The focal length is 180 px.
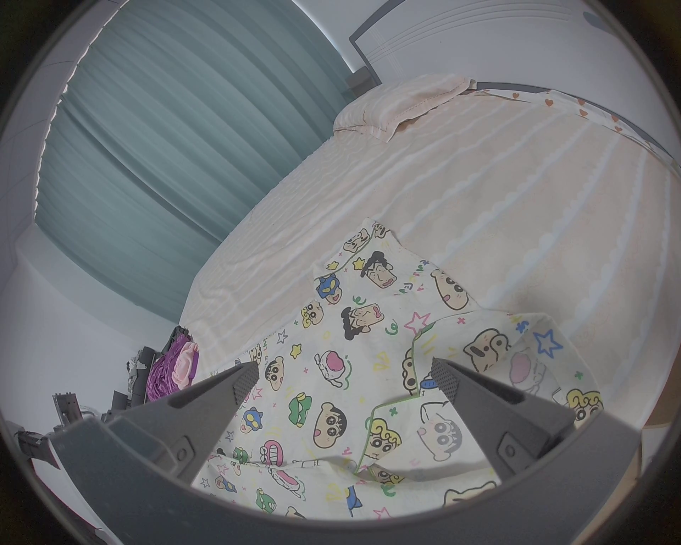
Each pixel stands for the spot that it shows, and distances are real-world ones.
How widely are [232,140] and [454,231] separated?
1533 mm

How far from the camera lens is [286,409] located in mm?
222

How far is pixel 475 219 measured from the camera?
0.20 m

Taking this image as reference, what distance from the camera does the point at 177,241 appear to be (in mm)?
1337

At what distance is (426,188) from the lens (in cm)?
28.1

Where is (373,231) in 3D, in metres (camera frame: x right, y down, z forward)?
(0.056, -0.068, 0.296)

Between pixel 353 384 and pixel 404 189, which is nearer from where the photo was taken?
pixel 353 384

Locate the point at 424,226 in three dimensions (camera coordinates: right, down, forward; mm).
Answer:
(123, -68, 248)

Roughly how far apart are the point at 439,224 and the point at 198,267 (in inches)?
81.55

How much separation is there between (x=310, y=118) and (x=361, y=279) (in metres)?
1.44

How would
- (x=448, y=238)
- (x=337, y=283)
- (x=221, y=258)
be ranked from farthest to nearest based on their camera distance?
(x=221, y=258)
(x=337, y=283)
(x=448, y=238)

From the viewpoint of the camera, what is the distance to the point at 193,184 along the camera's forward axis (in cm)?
112.1

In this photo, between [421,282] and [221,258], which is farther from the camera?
[221,258]

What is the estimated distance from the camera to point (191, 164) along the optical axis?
102.3 centimetres

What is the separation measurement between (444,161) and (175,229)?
1.94 metres

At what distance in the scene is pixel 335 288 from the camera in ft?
0.93

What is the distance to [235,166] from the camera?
3.814 ft

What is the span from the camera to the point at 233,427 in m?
0.25

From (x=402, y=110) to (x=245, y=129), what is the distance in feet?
3.83

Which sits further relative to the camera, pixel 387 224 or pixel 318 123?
pixel 318 123

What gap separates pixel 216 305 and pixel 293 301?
0.46 metres

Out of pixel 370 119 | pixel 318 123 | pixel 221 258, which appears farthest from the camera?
pixel 318 123

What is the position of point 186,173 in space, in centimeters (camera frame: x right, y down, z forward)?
(-118.7, -76.7, 104.4)
